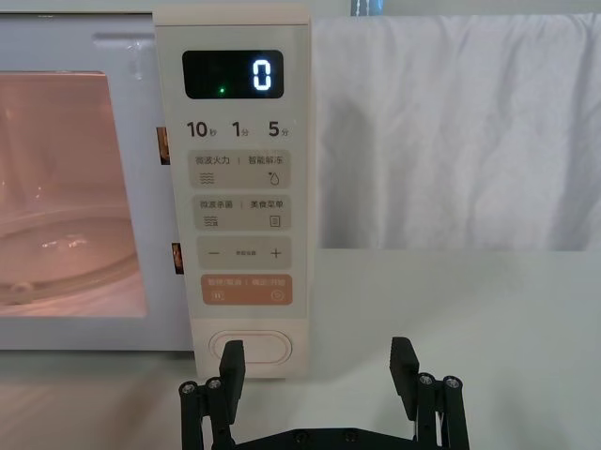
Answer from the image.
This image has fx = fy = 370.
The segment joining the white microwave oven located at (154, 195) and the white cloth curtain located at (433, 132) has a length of 0.45 m.
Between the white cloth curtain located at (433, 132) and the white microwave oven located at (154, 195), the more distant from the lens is the white cloth curtain.
